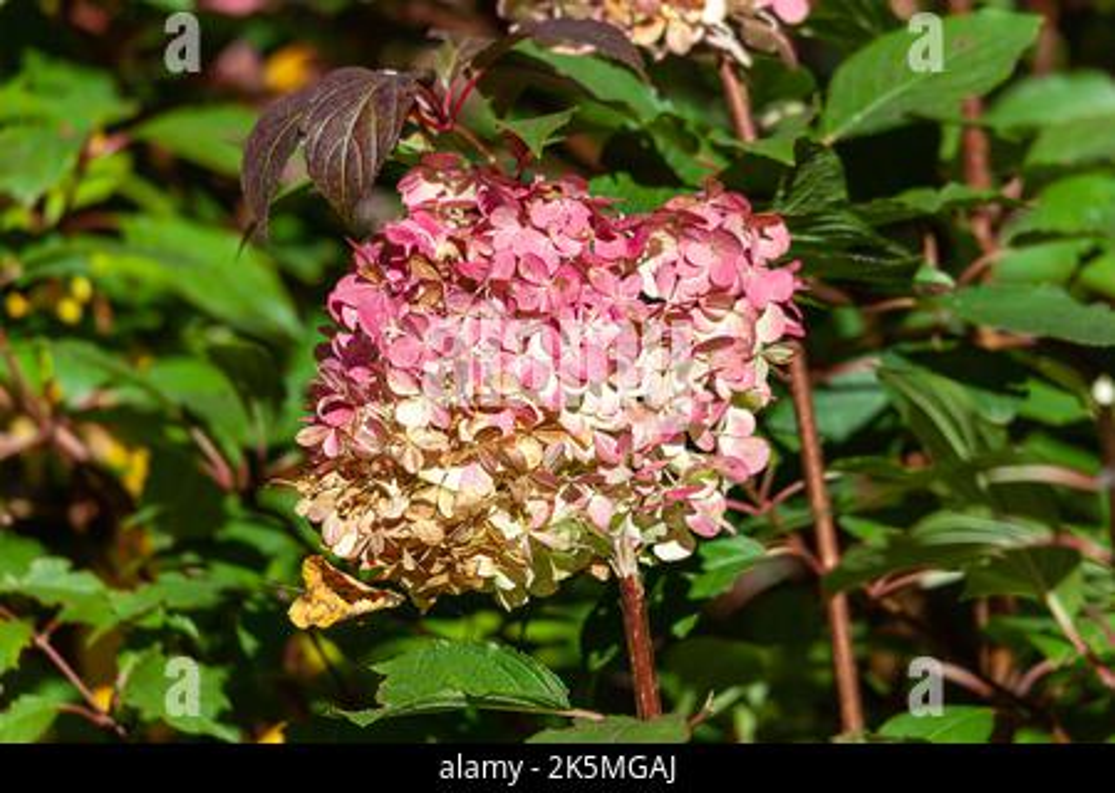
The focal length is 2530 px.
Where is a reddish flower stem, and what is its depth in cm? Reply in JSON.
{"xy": [811, 467], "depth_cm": 89.3}
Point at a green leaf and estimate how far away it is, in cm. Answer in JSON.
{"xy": [462, 682], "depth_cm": 76.5}
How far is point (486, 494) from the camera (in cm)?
72.1
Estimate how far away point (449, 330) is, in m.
0.727
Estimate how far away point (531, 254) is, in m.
0.724
